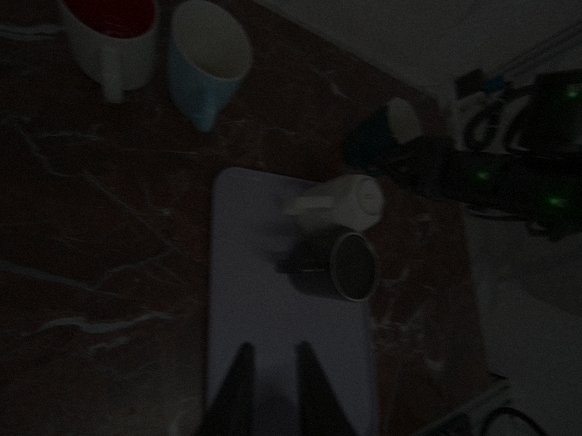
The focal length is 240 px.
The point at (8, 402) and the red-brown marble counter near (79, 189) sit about 18.5 cm from each other.
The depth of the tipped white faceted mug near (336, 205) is 31.8 cm.
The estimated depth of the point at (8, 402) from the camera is 19.6 cm.
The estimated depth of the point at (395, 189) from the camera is 54.8 cm.
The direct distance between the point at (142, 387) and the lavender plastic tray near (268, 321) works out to 15.6 cm.
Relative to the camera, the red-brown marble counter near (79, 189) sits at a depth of 24.6 cm.
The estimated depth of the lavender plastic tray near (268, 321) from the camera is 33.5 cm.
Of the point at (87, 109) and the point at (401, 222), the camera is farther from the point at (401, 222).
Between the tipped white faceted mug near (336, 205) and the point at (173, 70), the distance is 23.5 cm.
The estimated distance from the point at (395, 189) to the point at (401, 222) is 6.9 cm.
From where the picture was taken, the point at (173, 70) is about 25.2 cm away.
